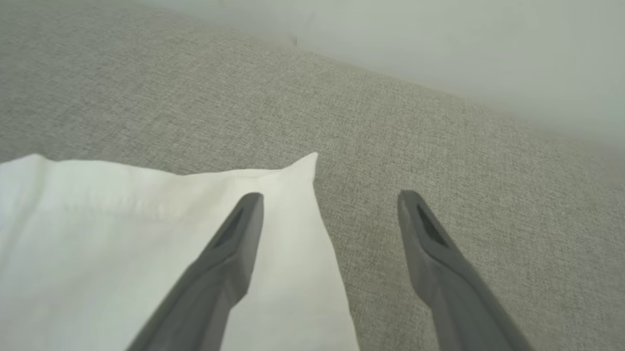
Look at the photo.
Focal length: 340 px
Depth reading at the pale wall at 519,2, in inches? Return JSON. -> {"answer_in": 11.8}
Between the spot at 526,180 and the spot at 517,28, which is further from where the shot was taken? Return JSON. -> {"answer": "spot at 517,28"}
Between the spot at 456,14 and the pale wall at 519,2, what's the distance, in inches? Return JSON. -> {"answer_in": 2.2}
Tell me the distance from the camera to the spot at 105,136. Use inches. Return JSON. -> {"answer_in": 6.4}
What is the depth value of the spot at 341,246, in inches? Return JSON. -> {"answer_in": 5.3}
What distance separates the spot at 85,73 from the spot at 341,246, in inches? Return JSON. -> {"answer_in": 6.6}
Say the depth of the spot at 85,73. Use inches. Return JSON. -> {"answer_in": 7.6}
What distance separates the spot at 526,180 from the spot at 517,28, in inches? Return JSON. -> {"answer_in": 8.9}
